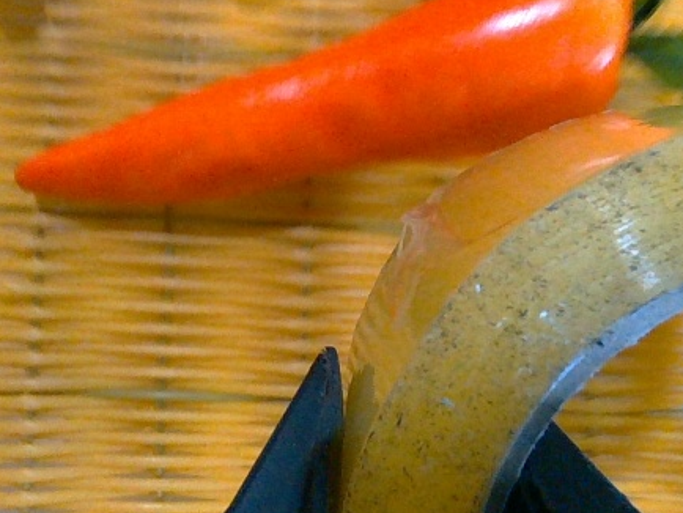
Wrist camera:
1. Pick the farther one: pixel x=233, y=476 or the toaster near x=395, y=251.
not found
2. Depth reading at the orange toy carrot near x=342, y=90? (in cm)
14.6 cm
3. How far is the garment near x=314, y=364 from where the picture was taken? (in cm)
no garment in this image
